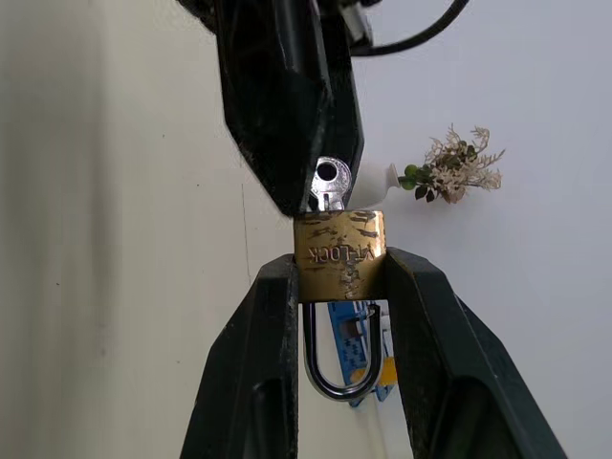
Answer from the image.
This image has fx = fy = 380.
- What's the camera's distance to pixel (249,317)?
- Around 3 inches
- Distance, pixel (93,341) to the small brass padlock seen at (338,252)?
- Around 6 inches
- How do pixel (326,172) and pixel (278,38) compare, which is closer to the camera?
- Pixel (278,38)
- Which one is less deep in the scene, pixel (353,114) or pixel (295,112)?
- Pixel (295,112)
